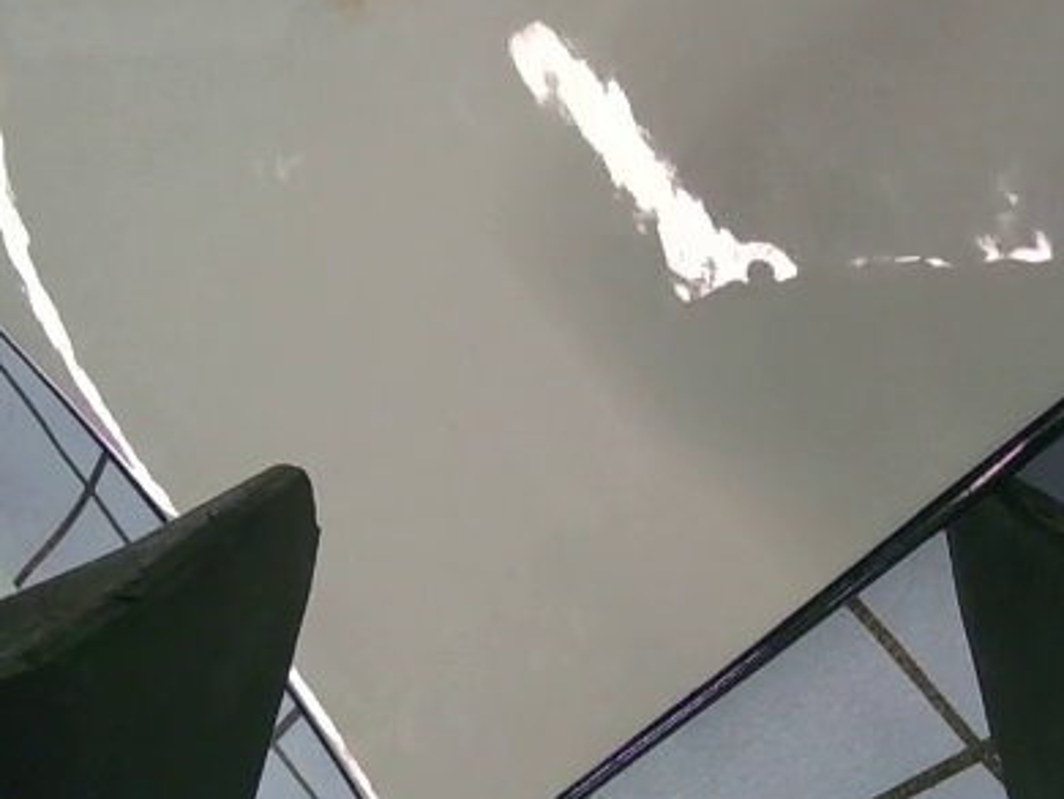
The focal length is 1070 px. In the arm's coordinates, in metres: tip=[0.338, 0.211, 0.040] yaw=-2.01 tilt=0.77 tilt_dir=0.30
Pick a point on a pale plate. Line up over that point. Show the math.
Pale plate: at (642, 140)
Spot straight below the gripper: (722, 419)
Gap right in the picture ≈ -0.015 m
Gap up in the picture ≈ 0.044 m
Picture right, in the arm's axes = (cos(yaw), sin(yaw)) = (cos(-2.01), sin(-2.01)) = (-0.425, -0.905)
Picture up, in the arm's axes = (-sin(yaw), cos(yaw)) = (0.905, -0.425)
Move = gap right × picture right + gap up × picture up = -0.015 × (-0.425, -0.905) + 0.044 × (0.905, -0.425) = (0.046, -0.005) m
New position = tip + move = (0.338, 0.211) + (0.046, -0.005) = (0.384, 0.206) m
Length of the move = √(0.046² + (-0.005)²) = 0.046 m
Lined up before moving (within 0.02 m)? 0.046 ≥ 0.02, so no
